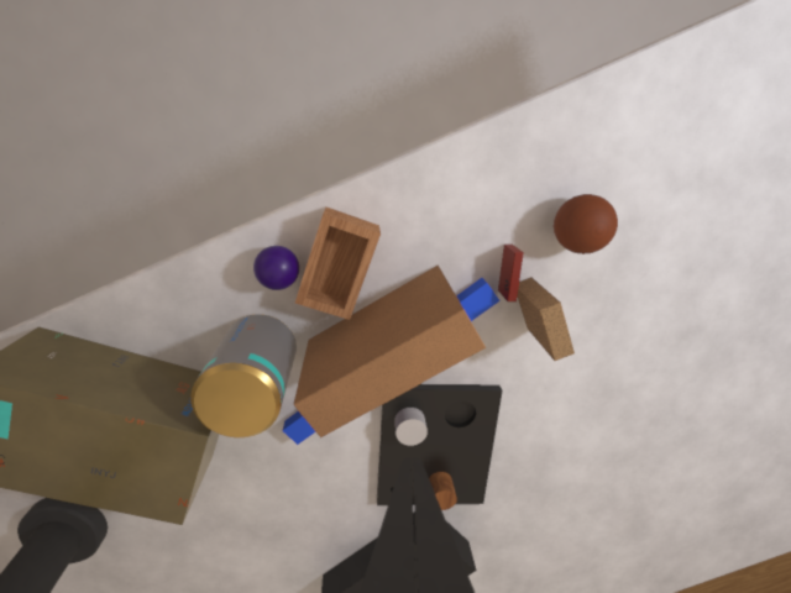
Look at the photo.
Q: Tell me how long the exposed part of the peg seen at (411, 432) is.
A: 22 mm
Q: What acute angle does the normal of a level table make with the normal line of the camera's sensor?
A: 21°
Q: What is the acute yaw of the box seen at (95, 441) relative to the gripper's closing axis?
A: 24°
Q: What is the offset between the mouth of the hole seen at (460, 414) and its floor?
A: 8 mm
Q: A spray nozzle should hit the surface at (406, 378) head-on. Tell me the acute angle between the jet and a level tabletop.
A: 90°
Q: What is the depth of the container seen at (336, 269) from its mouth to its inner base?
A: 30 mm
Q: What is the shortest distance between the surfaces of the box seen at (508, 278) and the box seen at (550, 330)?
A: 7 mm
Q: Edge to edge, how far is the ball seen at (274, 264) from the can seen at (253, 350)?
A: 37 mm
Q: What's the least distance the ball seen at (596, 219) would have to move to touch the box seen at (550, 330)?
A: 42 mm
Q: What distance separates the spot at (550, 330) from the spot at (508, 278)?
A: 65 mm
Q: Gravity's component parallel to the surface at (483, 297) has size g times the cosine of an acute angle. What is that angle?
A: 90°
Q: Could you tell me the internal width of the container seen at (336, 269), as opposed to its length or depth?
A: 38 mm
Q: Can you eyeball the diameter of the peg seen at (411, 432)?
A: 34 mm
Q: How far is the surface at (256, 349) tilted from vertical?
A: 0°
